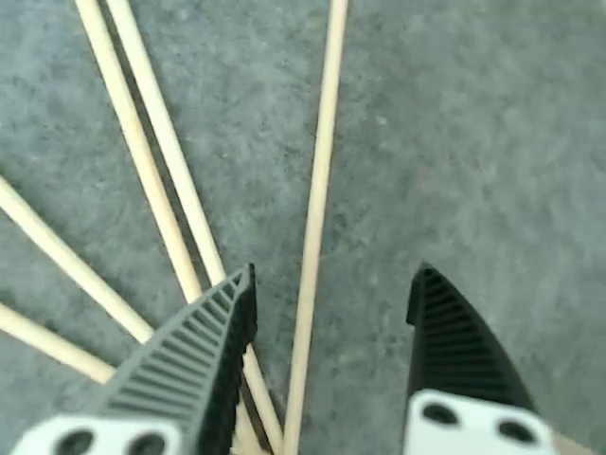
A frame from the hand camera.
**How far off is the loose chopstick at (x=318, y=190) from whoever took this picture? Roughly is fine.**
16 cm

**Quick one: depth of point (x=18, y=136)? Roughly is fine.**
12 cm

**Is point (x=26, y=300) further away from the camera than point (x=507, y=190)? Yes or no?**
no

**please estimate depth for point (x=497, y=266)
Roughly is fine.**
19 cm

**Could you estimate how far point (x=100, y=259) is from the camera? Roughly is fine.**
13 cm

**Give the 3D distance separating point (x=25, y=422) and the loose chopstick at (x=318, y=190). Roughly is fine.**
12 cm

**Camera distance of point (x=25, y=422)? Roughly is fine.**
13 cm

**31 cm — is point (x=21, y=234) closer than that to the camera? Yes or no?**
yes

